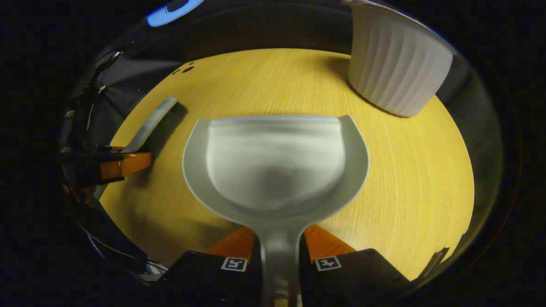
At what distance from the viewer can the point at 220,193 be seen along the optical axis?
0.497ft

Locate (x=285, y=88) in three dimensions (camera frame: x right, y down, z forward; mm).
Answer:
(23, -141, 257)

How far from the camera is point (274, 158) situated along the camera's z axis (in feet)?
0.553

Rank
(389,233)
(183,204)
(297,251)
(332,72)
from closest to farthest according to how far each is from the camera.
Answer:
(297,251), (389,233), (183,204), (332,72)

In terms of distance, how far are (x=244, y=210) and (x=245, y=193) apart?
0.072ft

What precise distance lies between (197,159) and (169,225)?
124mm

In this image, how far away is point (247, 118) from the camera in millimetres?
174

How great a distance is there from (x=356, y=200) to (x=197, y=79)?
0.480 meters

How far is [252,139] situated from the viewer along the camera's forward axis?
0.176 m

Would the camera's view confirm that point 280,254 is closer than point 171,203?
Yes

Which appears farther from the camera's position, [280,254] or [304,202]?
[304,202]

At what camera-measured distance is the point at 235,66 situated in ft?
1.121

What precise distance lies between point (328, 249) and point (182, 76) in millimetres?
614

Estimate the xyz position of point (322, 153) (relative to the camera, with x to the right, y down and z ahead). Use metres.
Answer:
(0.057, 0.000, 0.165)

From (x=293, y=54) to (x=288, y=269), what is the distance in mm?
519

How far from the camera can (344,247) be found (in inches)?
2.99

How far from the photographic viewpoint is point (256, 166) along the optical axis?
0.548 ft

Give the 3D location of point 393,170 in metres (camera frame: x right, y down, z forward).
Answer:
(0.164, 0.025, 0.152)

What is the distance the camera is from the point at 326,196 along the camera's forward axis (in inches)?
5.58

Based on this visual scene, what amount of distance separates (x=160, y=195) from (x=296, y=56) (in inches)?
19.26

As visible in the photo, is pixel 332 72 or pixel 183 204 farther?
pixel 332 72

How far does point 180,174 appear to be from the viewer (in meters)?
0.188

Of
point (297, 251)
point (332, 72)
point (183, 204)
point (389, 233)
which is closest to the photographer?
point (297, 251)
